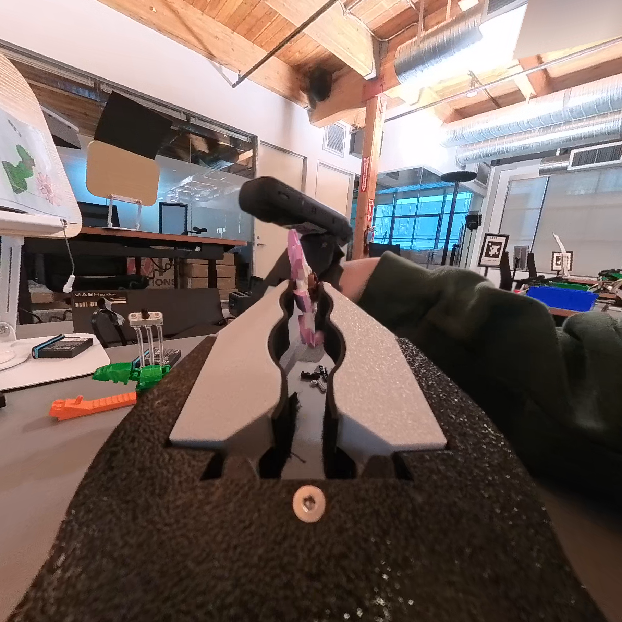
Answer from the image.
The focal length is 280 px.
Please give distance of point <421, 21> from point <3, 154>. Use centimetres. Roughly 357.5 centimetres.
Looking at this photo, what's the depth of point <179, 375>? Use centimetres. 8.0 centimetres.
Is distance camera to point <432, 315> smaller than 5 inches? No
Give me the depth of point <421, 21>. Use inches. Looks like 99.4 inches.
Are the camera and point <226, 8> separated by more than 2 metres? Yes
